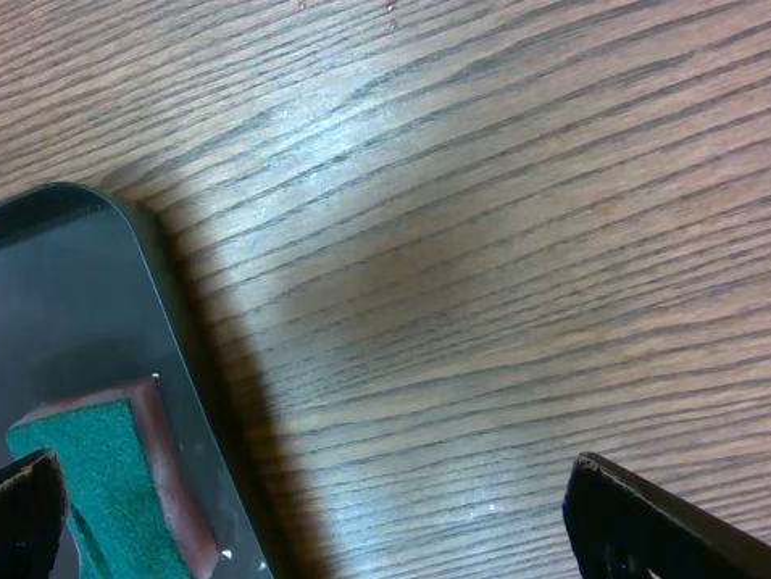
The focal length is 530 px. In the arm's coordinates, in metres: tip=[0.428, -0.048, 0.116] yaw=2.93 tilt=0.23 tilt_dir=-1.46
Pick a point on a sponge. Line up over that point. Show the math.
Sponge: pixel (141, 531)
Where the gripper would land: (337, 313)
Offset right in the picture ≈ -0.076 m
Offset up in the picture ≈ -0.084 m
Picture right, in the arm's axes = (cos(yaw), sin(yaw)) = (cos(2.93), sin(2.93)) = (-0.978, 0.210)
Picture up, in the arm's axes = (-sin(yaw), cos(yaw)) = (-0.210, -0.978)
Move = offset right × picture right + offset up × picture up = -0.076 × (-0.978, 0.210) + (-0.084) × (-0.210, -0.978) = (0.092, 0.066) m
Target = tip + move = (0.428, -0.048) + (0.092, 0.066) = (0.520, 0.018) m
Length of the move = √(0.092² + 0.066²) = 0.113 m
Lined up to begin with (within 0.02 m)? 0.113 ≥ 0.02, so no
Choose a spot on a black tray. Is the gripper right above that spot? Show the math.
Black tray: pixel (18, 312)
Where the gripper would land: (337, 313)
Offset right in the picture ≈ -0.137 m
Offset up in the picture ≈ -0.003 m
Picture right, in the arm's axes = (cos(yaw), sin(yaw)) = (cos(2.93), sin(2.93)) = (-0.978, 0.210)
Picture up, in the arm's axes = (-sin(yaw), cos(yaw)) = (-0.210, -0.978)
Move = offset right × picture right + offset up × picture up = -0.137 × (-0.978, 0.210) + (-0.003) × (-0.210, -0.978) = (0.135, -0.026) m
Target = tip + move = (0.428, -0.048) + (0.135, -0.026) = (0.563, -0.074) m
Length of the move = √(0.135² + (-0.026)²) = 0.137 m
Lined up (within 0.02 m)? 0.137 ≥ 0.02, so no
